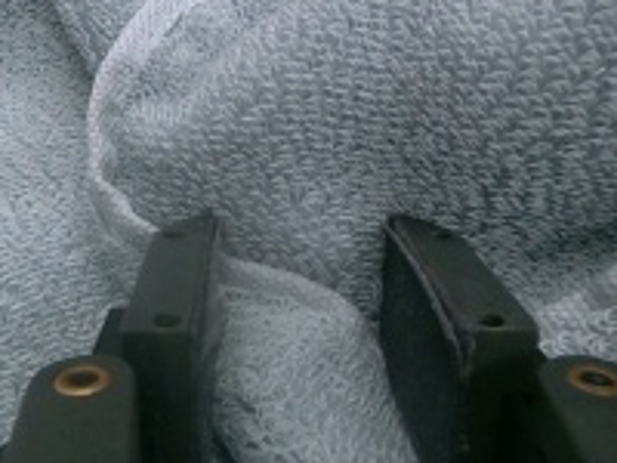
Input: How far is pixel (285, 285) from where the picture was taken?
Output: 100mm
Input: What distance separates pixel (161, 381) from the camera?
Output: 72mm
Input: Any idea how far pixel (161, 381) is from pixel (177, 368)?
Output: 2mm
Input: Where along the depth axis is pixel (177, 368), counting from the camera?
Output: 72mm
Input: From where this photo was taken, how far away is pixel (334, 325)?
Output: 98mm
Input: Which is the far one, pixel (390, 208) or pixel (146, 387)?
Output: pixel (390, 208)
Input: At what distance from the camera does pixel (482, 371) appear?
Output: 76mm
